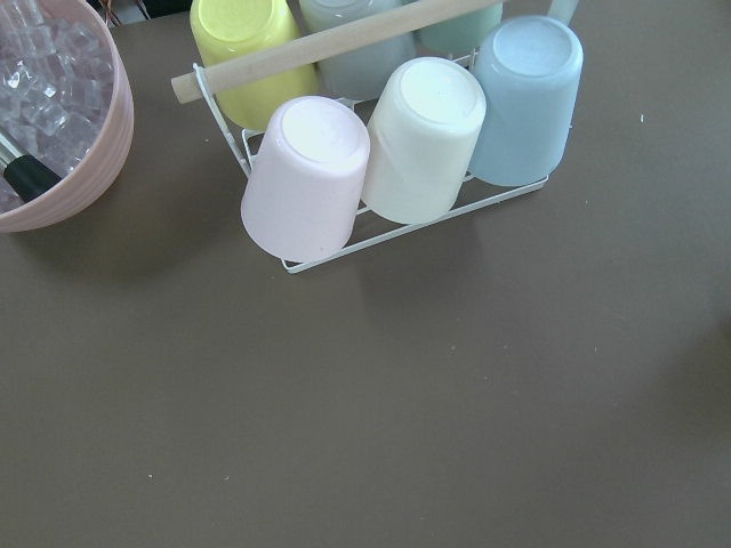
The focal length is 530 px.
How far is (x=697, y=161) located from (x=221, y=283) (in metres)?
0.408

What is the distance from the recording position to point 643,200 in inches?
17.23

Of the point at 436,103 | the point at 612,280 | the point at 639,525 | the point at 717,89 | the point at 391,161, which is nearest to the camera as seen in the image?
the point at 436,103

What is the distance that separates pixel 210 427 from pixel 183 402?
0.029 meters

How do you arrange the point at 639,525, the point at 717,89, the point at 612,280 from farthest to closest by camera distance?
the point at 717,89, the point at 612,280, the point at 639,525

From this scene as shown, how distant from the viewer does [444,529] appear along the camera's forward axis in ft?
1.254

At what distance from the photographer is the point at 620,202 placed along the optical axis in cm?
43.7

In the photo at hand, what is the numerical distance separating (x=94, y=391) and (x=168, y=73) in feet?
0.919

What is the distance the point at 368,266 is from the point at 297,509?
0.625ft

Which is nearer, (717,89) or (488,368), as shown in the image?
(488,368)

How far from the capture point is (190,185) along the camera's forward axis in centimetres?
45.0

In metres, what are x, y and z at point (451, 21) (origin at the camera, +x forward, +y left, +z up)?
(0.353, -0.057, 0.170)

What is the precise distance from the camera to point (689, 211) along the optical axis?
435 millimetres

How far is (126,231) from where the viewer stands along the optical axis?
44.2 centimetres

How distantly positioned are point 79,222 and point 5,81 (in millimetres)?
119

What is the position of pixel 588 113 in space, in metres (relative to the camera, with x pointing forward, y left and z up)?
(0.458, -0.192, 0.141)

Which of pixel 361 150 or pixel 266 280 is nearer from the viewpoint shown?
pixel 361 150

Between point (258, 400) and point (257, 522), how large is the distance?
0.285 feet

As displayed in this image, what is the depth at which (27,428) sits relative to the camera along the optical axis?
40.5 cm

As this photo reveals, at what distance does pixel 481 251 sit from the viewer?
0.430 m

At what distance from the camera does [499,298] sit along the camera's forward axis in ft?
1.382

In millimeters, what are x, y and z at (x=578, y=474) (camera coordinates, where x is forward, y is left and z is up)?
(389, -156, -145)

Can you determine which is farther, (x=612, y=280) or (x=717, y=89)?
(x=717, y=89)
